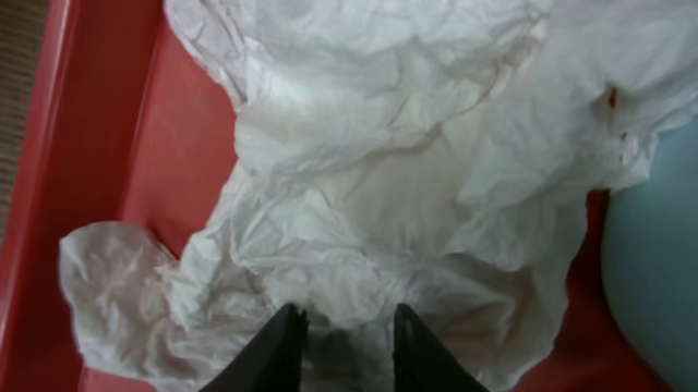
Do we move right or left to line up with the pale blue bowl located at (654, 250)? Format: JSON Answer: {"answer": "right"}
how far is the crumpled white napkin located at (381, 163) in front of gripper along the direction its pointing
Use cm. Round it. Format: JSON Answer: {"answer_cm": 2}
